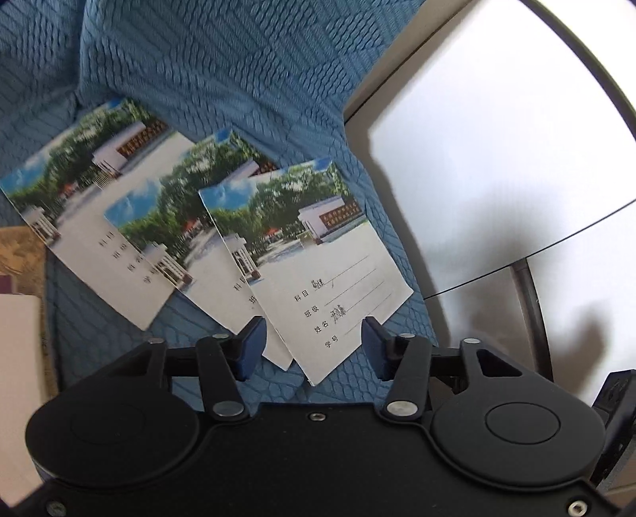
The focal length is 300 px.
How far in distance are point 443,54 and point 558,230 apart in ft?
1.045

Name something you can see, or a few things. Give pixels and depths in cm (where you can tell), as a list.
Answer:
- tree-and-gate photo cover (318, 258): 31.4 cm
- blue quilted seat cushion (222, 59): 26.2 cm
- pale sheet (15, 377)
- tan patterned book (20, 254)

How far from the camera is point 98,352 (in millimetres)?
167

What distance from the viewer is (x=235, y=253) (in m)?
0.265

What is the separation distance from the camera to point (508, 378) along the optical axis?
0.063 m

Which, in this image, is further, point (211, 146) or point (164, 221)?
point (211, 146)

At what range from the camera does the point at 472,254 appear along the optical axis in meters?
0.418

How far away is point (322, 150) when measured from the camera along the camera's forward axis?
38.2 centimetres

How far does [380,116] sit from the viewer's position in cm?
48.3

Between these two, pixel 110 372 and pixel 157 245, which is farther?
pixel 157 245

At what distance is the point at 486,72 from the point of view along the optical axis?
323 mm

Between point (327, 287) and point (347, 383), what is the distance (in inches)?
3.97

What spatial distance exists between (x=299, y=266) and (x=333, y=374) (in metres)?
0.112

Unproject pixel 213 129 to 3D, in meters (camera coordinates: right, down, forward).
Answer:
(-0.115, -0.136, 0.294)

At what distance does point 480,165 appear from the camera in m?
0.380

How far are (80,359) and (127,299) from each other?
0.064m

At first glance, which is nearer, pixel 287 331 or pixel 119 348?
pixel 119 348

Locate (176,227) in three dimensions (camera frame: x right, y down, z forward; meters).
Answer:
(-0.124, -0.022, 0.240)
